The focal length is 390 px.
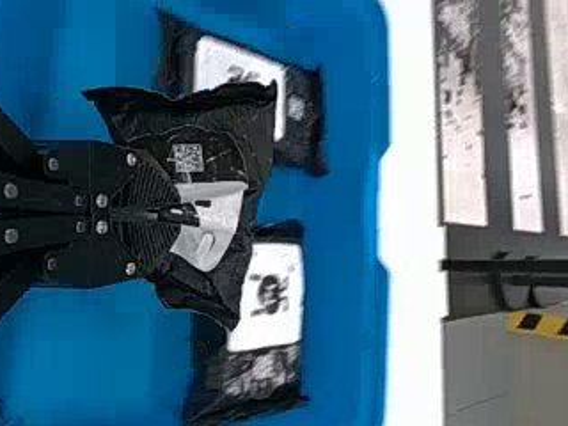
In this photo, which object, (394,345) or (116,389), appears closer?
(116,389)

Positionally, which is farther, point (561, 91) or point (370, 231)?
point (561, 91)

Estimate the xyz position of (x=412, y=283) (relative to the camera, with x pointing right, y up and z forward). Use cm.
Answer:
(13.4, -7.3, 39.5)

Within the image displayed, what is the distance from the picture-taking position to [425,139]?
0.43 m

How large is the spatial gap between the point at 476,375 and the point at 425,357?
1.70 m

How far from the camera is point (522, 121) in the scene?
234.8 cm

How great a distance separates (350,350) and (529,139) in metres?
2.68

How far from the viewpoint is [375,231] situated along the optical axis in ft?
0.88

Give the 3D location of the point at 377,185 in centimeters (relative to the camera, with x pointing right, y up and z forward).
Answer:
(6.7, 2.0, 27.5)

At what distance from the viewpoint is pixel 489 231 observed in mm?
1972

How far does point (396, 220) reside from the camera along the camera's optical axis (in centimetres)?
38.9

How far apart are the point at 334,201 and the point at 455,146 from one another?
5.871 feet

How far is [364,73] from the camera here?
0.932 feet

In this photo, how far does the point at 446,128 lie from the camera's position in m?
1.82

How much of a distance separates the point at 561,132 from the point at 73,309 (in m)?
3.38

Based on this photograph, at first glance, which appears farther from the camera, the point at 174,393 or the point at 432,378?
the point at 432,378

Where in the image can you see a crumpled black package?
(222, 148)

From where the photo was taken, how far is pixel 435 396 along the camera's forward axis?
0.40m
